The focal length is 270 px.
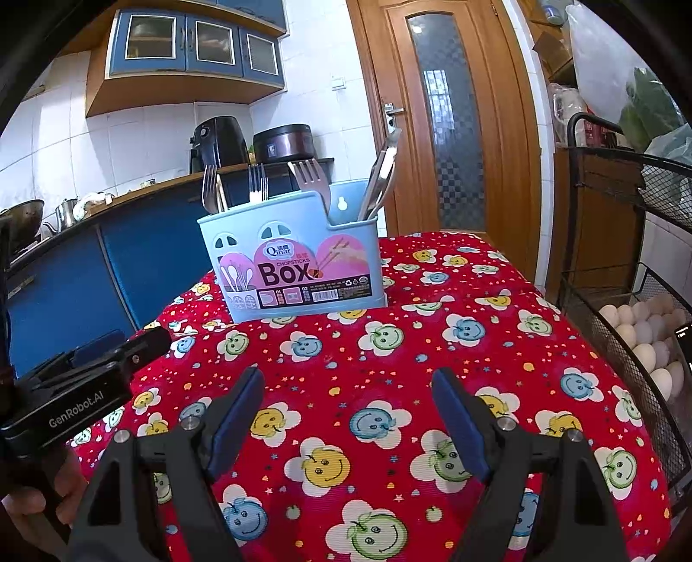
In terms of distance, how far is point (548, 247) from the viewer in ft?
3.612

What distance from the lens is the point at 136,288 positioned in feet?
1.721

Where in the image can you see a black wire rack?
(627,311)

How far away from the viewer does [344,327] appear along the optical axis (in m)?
0.251

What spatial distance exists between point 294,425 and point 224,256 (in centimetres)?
19.0

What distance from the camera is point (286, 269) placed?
259 millimetres

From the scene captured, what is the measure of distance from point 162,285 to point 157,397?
0.532 m

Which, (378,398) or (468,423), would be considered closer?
(468,423)

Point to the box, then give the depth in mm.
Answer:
(294,264), 256 mm

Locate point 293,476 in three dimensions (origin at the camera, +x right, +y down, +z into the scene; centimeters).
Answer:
(-3.1, 10.4, 13.0)

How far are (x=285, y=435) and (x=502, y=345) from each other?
0.180 metres

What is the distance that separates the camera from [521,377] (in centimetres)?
15.6

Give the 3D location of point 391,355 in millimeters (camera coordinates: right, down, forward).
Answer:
(37, 45, 214)

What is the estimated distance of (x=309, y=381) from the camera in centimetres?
20.4

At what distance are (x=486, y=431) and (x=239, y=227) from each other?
0.260m

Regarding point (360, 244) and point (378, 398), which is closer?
point (378, 398)

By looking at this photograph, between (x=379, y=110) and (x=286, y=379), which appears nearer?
(x=286, y=379)

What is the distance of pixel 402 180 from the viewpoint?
4.228 ft

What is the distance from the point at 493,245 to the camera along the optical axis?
1256 mm
